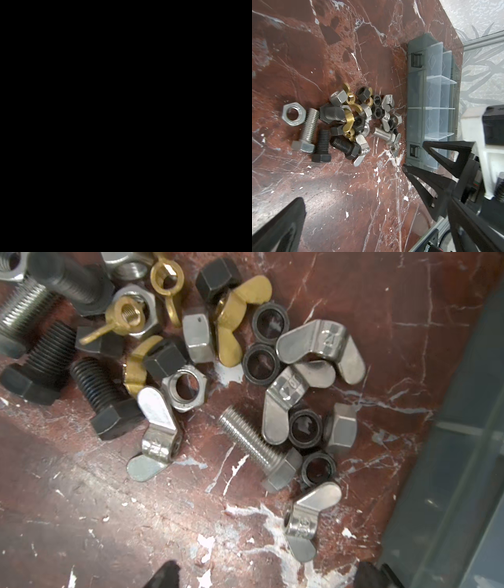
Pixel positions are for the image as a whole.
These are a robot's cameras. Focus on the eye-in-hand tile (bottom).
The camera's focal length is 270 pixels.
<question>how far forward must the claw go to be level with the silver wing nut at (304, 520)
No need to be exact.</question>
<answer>0.05m</answer>
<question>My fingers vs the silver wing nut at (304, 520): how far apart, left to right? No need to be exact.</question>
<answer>0.02m right</answer>
